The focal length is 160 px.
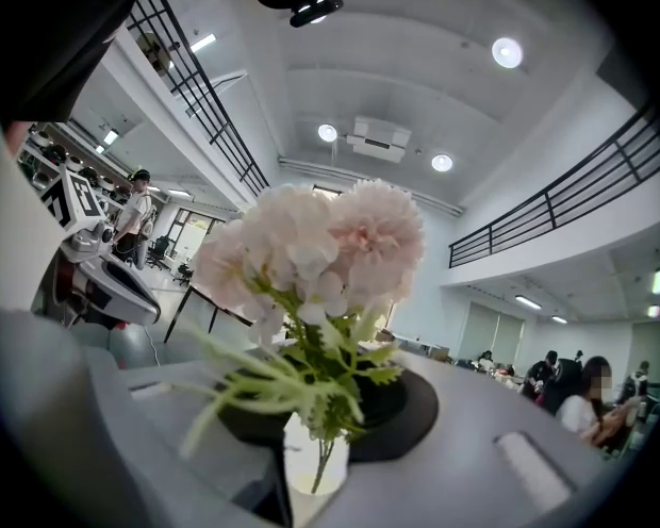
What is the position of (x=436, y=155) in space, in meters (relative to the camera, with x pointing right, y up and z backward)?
(2.622, 2.636, -3.048)

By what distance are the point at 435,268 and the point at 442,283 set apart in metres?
0.467

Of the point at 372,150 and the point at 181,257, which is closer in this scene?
the point at 372,150

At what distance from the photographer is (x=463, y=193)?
12.495 feet

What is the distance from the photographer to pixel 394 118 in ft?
10.458

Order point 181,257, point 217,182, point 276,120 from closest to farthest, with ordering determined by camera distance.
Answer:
point 217,182 < point 276,120 < point 181,257

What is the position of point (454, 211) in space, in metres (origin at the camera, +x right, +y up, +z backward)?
(3.895, 1.643, -4.173)

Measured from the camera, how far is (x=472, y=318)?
3753mm

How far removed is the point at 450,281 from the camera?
3.657 meters

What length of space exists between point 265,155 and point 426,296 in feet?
21.096

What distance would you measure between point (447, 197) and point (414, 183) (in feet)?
3.861

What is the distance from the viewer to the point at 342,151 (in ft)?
15.198

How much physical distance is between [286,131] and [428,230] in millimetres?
5592

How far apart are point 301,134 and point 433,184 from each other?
15.302 feet

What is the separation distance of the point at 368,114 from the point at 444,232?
4073mm

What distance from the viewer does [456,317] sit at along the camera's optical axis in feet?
12.530

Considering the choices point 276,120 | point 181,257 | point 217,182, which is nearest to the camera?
point 217,182

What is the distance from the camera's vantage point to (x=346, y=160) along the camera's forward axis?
187.59 inches

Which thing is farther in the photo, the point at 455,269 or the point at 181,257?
the point at 181,257

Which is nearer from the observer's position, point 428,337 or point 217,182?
point 217,182

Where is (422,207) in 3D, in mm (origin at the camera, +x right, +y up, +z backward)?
(2991, 1843, -4635)

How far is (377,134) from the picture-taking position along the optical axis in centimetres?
337.1

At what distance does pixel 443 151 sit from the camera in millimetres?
3437
